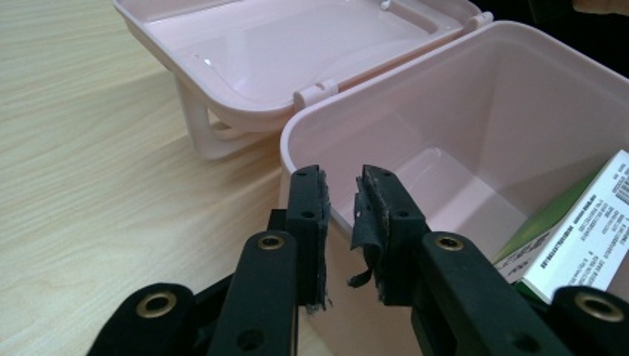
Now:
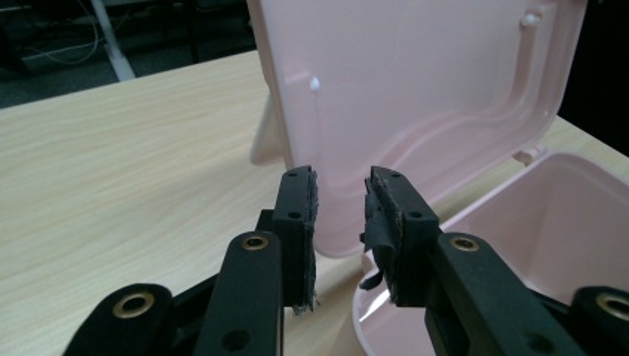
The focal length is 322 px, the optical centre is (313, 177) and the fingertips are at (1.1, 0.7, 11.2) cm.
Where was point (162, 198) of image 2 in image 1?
[88, 110]
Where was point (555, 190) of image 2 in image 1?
[500, 72]
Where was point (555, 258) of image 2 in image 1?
[503, 149]
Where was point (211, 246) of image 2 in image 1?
[146, 156]
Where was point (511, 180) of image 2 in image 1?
[447, 45]
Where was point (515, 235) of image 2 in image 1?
[460, 128]
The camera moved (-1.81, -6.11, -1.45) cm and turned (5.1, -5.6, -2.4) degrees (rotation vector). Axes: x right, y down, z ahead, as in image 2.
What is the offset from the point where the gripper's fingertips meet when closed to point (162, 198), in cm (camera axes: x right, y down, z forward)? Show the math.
Match in image 1: (88, 110)
Lens distortion: small
Corrected for the turn = (88, 110) rotated by (-5.1, 5.6, 2.4) degrees = (137, 134)
Disparity in y = 134 - 198 = -64 px
Pixels from centre = 134 - 177 = -43 px
Depth = (focal length * move down - pixels from centre * move ahead) / disparity = (322 * (-6.11) - (-43) * (-1.45)) / (-64) = (-1967.42 - 62.35) / (-64) = -2029.77 / (-64) = 31.7 cm
Right of the camera = (x - centre x) * depth / focal length = (162 - 313) * 31.7 / 322 = -14.9 cm
Down from the camera = (y - centre y) * depth / focal length = (198 - 177) * 31.7 / 322 = 2.1 cm
Offset = (right, down, depth) - fingertips = (-14.9, 2.1, 31.7) - (1.1, 0.7, 11.2) = (-16.0, 1.4, 20.5) cm
Between the fingers? no
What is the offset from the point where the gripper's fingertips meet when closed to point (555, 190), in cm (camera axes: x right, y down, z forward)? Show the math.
Match in image 1: (500, 72)
Lens distortion: small
Corrected for the turn = (500, 72) rotated by (-5.1, 5.6, 2.4) degrees = (543, 106)
Disparity in y = 106 - 190 = -84 px
Pixels from centre = 106 - 177 = -71 px
Depth = (focal length * move down - pixels from centre * move ahead) / disparity = (322 * (-6.11) - (-71) * (-1.45)) / (-84) = (-1967.42 - 102.95) / (-84) = -2070.37 / (-84) = 24.6 cm
Right of the camera ~ 18.7 cm
Down from the camera ~ 1.0 cm
Offset = (right, down, depth) - fingertips = (18.7, 1.0, 24.6) - (1.1, 0.7, 11.2) = (17.6, 0.3, 13.4) cm
Between the fingers? no
